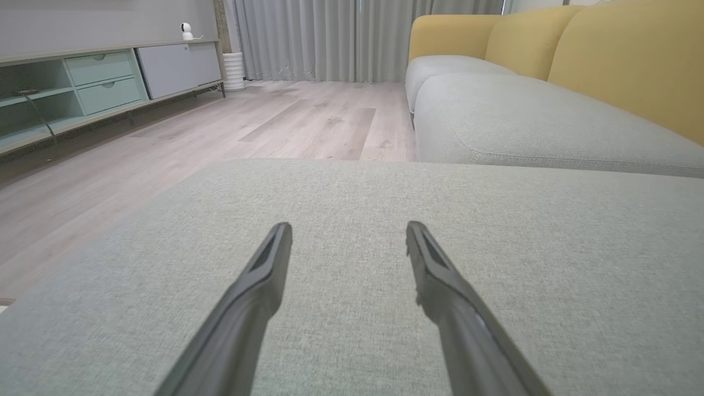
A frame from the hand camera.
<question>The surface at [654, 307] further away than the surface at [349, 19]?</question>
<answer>no</answer>
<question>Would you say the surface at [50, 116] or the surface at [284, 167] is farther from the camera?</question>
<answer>surface at [50, 116]</answer>
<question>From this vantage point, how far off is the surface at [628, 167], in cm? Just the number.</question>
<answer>52.8</answer>
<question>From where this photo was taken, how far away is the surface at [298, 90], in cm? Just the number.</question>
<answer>290.7</answer>
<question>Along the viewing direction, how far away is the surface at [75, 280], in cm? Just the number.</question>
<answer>22.0</answer>
